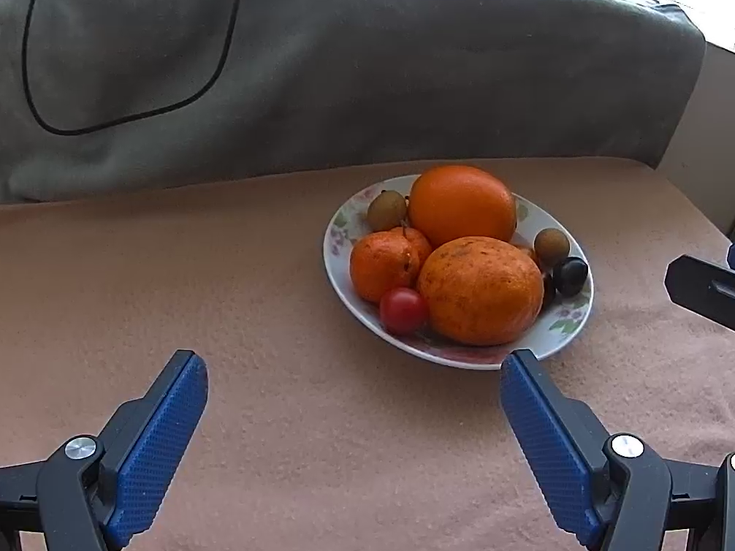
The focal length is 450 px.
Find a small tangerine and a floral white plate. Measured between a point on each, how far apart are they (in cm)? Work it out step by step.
Small tangerine: at (386, 261), depth ~ 24.1 cm
Floral white plate: at (570, 326), depth ~ 24.0 cm
Offset across the image ~ 11.7 cm
Depth offset = 24.1 - 24.0 = 0.1 cm
Total distance = sqrt(offset across the image**2 + depth offset**2) = sqrt(11.7**2 + 0.1**2) = 11.7 cm
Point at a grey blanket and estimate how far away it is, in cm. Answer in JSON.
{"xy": [362, 57], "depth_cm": 30.8}
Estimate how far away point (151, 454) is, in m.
0.076
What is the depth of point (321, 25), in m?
0.288
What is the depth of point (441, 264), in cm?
23.6
